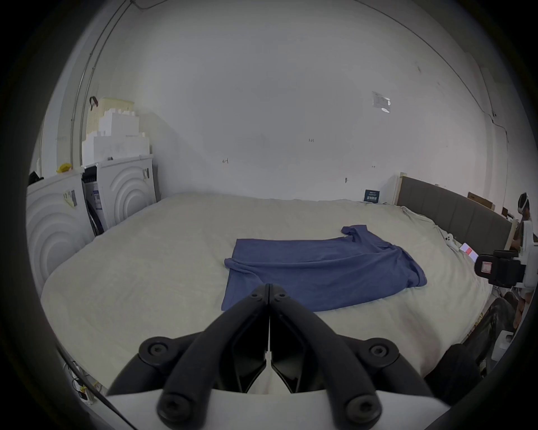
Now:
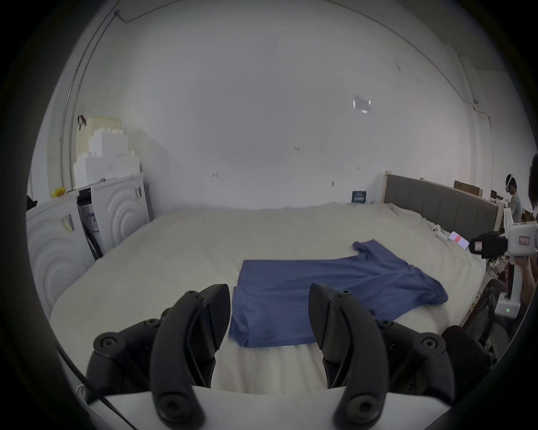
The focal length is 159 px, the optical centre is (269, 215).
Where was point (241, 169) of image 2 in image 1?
[252, 156]
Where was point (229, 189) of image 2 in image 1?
[238, 176]
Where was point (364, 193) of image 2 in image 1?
[377, 193]
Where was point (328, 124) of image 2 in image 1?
[345, 118]
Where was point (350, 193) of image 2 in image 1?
[363, 191]
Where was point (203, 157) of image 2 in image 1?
[214, 142]
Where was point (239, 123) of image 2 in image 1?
[254, 110]
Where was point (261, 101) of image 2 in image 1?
[278, 89]
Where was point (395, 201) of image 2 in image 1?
[409, 205]
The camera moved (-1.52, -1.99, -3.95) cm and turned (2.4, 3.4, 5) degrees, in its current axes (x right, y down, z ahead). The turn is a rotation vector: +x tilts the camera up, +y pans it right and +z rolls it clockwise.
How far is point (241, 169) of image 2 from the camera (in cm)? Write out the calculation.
Same point in image 1: (252, 156)
Lens distortion: small
With the camera's turn undone = (252, 156) rotated by (-2.4, -3.4, -5) degrees = (238, 165)
Disparity in y = 165 - 169 = -4 px, too small to triangulate
Estimated depth ≈ 118.6 cm
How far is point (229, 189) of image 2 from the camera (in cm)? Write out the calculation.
Same point in image 1: (238, 176)
Lens distortion: small
With the camera's turn undone = (238, 176) rotated by (-2.4, -3.4, -5) degrees = (225, 186)
Disparity in x = 225 - 229 = -4 px, too small to triangulate
Estimated depth ≈ 122.4 cm
